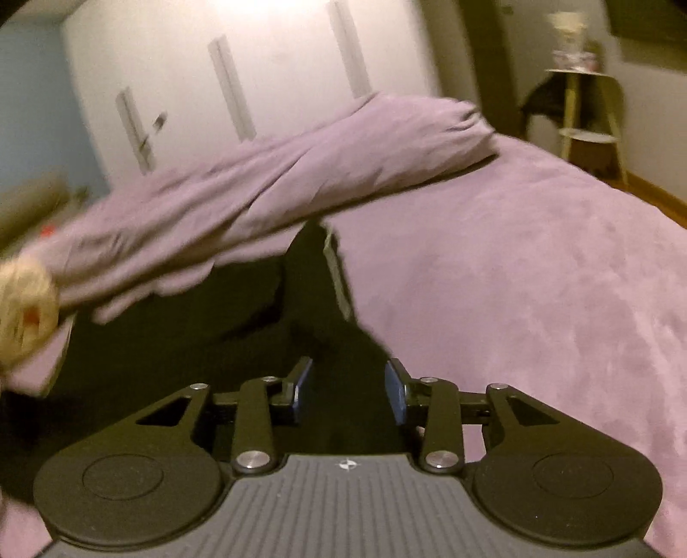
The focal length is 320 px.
Query: Give the pixel coordinates of any white wardrobe doors. Write not visible for anything that's not in the picture.
Result: <215, 86>
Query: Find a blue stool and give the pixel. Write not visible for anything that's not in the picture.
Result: not visible
Query: Find the pale stool and give the pixel. Write not visible for anything that's not in the picture.
Result: <588, 116>
Query: depth from camera for the rolled blanket at <266, 198>
[millimeters] A rough figure will do. Just the number. Write not visible for anything that's not in the picture.
Result: 580
